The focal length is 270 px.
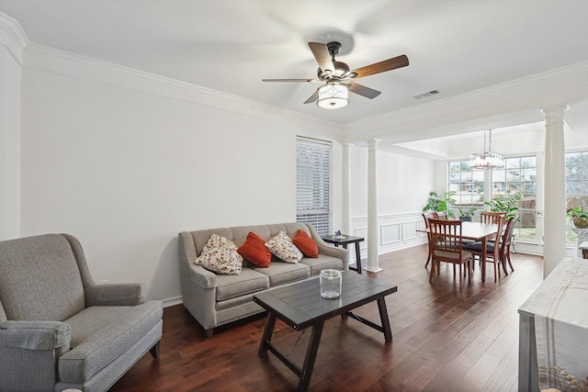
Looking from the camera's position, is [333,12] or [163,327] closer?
[333,12]

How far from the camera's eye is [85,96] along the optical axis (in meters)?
2.76

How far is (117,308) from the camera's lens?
2.07 m

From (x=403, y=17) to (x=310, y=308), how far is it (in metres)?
2.28

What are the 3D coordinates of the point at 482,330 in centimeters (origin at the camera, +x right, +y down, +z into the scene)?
(181, 130, 263)

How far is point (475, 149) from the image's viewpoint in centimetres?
675

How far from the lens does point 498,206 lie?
628 cm

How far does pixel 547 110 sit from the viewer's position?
300cm

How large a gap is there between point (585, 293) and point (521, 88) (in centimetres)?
273

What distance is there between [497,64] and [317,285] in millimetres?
2820

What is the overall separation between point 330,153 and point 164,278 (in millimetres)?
3320

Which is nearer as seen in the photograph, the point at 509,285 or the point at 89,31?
the point at 89,31

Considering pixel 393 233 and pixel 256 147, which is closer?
pixel 256 147

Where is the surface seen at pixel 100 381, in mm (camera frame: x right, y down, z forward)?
(-1089, 1045, 1545)

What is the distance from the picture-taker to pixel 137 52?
257 centimetres

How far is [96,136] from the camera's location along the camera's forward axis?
280 centimetres

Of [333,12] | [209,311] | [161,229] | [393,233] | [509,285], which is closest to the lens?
[333,12]

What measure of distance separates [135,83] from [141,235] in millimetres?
1671

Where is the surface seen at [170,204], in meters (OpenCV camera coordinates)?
(-1.46, 0.10, 3.25)

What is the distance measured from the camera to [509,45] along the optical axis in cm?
239

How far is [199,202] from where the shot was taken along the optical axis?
347cm

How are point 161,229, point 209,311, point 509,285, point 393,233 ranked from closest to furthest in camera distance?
point 209,311, point 161,229, point 509,285, point 393,233

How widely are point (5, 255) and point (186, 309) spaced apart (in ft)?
5.80
